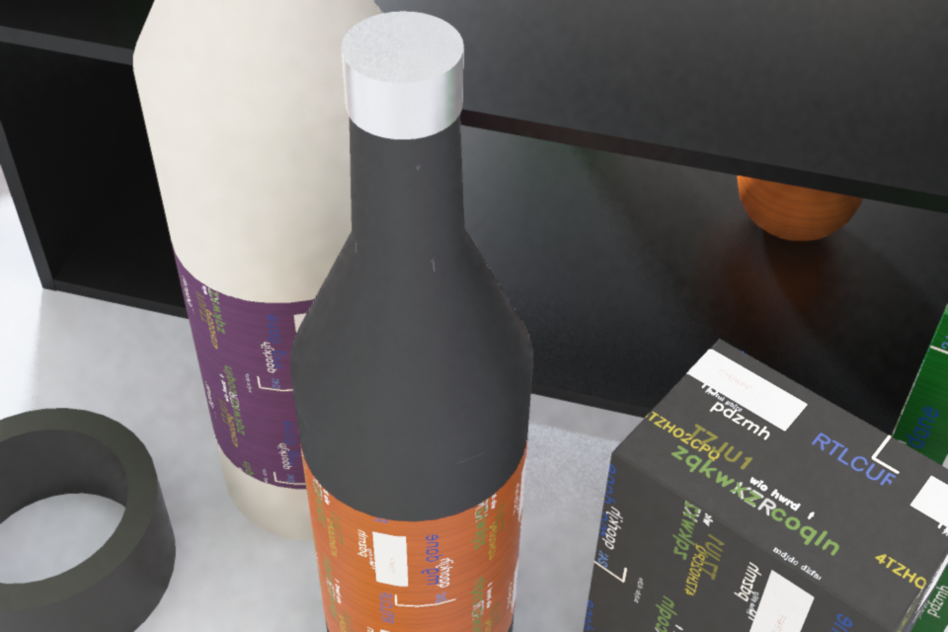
The bottle @ 412,363 appears at a camera distance of 355 mm.
In the depth comparison of the spot at pixel 388,583 and the spot at pixel 173,589, the closer one is the spot at pixel 388,583.
The camera is separated from the spot at pixel 945,577 by 489 mm.
